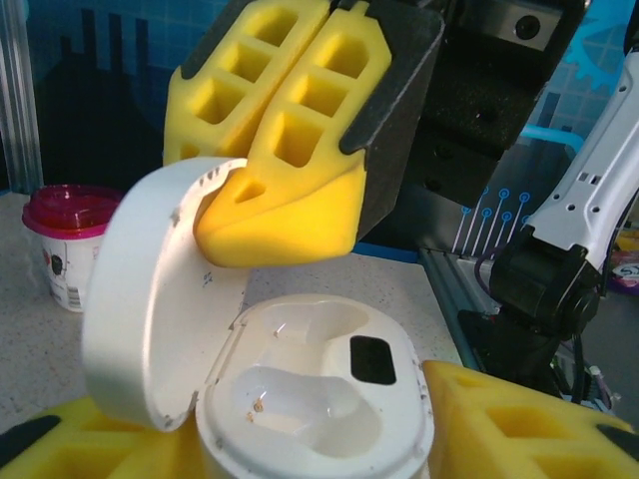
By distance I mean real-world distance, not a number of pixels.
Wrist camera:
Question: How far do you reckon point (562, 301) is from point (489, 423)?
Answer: 32.9 centimetres

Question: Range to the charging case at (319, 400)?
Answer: 6.1 centimetres

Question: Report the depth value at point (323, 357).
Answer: 6.8 centimetres

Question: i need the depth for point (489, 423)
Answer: 6.2 centimetres

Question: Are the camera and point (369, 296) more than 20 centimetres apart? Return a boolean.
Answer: true

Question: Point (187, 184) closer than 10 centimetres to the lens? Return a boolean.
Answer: true

